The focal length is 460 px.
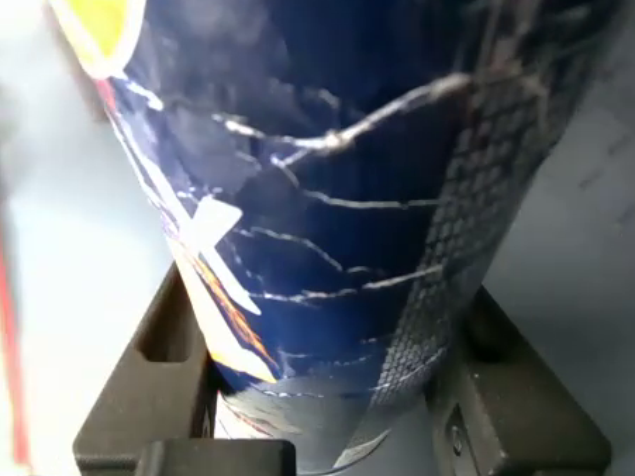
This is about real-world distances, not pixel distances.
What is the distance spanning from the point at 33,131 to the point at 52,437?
0.601 feet

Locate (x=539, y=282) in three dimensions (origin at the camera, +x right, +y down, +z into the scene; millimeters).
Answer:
(109, 22, 235)

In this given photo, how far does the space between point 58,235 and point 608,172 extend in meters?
0.282

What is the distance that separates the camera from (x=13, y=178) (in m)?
0.254

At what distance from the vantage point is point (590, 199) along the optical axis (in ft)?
0.808

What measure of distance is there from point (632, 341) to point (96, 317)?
252mm

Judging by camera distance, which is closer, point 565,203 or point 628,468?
point 628,468

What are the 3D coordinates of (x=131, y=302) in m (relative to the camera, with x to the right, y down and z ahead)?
(-0.091, 0.031, 0.218)

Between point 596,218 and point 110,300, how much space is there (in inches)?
9.81

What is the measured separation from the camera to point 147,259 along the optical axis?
0.230 meters

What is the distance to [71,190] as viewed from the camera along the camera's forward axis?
250mm

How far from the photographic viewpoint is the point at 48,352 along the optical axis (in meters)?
0.207

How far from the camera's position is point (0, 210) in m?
0.245

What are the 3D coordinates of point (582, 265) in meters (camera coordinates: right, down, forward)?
(0.132, 0.014, 0.239)

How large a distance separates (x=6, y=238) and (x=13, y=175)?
0.043m

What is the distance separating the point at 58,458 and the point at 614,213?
0.929 feet

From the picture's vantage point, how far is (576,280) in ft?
0.773

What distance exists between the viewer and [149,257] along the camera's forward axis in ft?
0.757

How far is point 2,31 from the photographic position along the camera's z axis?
1.050ft
